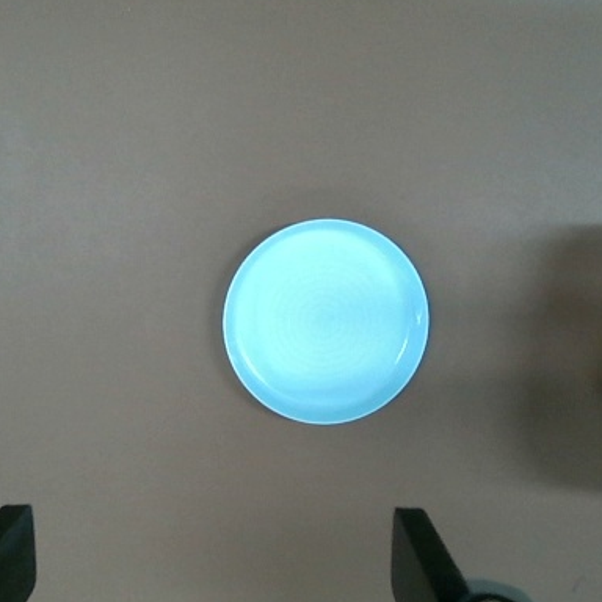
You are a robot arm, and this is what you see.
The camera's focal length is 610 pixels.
How far into the scene is the light blue plate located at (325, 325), counting from the camera in centimetres? -> Somewhere near 56.3 cm.
does the gripper's pointing line pass within 3 cm of the light blue plate
True or false? -> false
